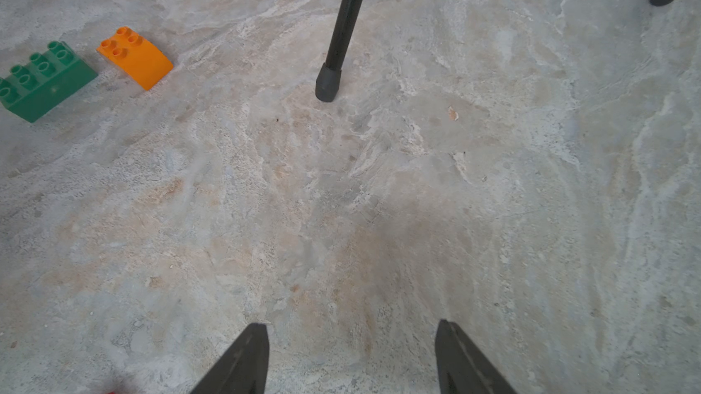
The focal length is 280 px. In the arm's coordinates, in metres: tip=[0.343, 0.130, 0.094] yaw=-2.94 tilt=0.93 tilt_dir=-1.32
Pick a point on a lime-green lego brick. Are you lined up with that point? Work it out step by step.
Lime-green lego brick: pixel (40, 83)
Where the gripper would land if lowered vertically: (358, 330)
Offset right in the image ~ -0.264 m
Offset up in the image ~ 0.168 m
Image right, in the arm's axes = (cos(yaw), sin(yaw)) = (cos(-2.94), sin(-2.94)) = (-0.980, -0.200)
Image up, in the arm's axes = (-sin(yaw), cos(yaw)) = (0.200, -0.980)
Move = offset right * image right + offset up * image up = -0.264 * (-0.980, -0.200) + 0.168 * (0.200, -0.980) = (0.292, -0.112) m
New position = tip + move = (0.343, 0.130) + (0.292, -0.112) = (0.635, 0.018) m
Length of the move = sqrt(0.292**2 + (-0.112)**2) = 0.313 m
Lined up (within 0.02 m)? 0.313 >= 0.02, so no
